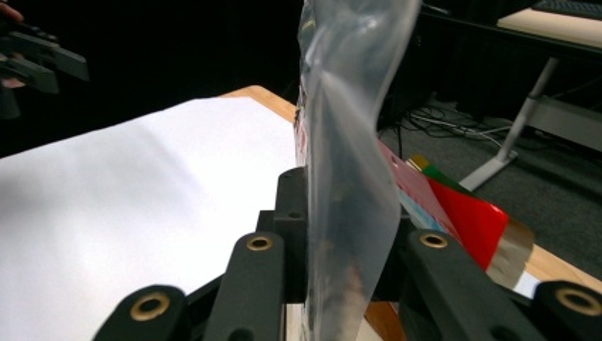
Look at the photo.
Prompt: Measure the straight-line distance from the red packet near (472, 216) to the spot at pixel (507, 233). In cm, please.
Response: Roughly 8.0 cm in a straight line.

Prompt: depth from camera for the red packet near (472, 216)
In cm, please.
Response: About 15.9 cm.

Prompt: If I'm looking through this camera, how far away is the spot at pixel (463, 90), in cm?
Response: Estimated at 197.4 cm.

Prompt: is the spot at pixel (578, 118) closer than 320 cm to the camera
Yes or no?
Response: yes

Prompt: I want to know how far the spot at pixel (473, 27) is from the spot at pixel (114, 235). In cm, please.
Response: Approximately 113.7 cm.

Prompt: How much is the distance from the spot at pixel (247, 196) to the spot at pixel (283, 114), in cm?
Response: Estimated: 27.3 cm.

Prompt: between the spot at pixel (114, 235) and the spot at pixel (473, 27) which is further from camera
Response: Farther: the spot at pixel (473, 27)

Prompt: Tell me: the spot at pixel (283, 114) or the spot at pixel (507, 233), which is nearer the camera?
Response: The spot at pixel (507, 233), I think.

